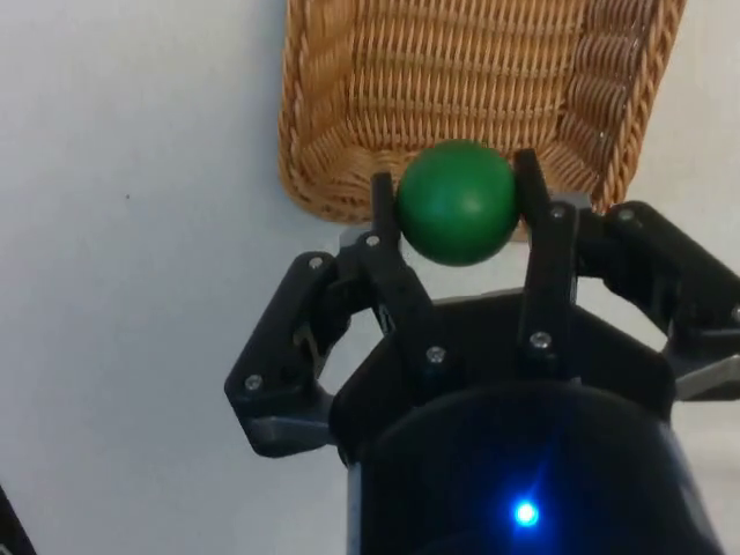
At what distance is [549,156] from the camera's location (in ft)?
1.402

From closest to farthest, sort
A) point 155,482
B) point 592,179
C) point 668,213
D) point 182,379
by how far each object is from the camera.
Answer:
point 592,179 < point 668,213 < point 182,379 < point 155,482

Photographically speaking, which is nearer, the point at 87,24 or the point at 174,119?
the point at 87,24

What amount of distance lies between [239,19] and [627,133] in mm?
223

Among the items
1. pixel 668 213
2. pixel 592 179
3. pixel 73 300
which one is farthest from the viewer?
pixel 73 300

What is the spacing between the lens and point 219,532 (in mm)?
636

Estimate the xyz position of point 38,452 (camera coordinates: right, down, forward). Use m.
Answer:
(-0.275, 0.134, 0.585)

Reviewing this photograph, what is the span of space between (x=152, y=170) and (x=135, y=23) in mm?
89

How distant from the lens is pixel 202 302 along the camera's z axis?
1.659 ft

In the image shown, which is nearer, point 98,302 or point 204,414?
point 98,302

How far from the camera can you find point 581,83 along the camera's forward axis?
0.401m

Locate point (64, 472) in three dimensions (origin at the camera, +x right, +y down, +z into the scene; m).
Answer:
(-0.259, 0.153, 0.597)

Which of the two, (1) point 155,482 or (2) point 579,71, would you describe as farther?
(1) point 155,482

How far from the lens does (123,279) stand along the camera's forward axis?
496mm

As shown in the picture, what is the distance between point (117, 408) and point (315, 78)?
32.4 centimetres

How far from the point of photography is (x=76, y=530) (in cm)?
63.5

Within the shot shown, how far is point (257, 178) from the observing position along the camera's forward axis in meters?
0.455

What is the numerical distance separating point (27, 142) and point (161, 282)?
122 mm

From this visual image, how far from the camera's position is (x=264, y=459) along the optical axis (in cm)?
58.8

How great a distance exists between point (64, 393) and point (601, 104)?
44.0 centimetres

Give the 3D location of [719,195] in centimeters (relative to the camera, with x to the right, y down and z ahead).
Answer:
(22.4, -6.1, 45.8)

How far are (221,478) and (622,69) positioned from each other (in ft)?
1.449

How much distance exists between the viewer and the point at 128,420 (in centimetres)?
56.6
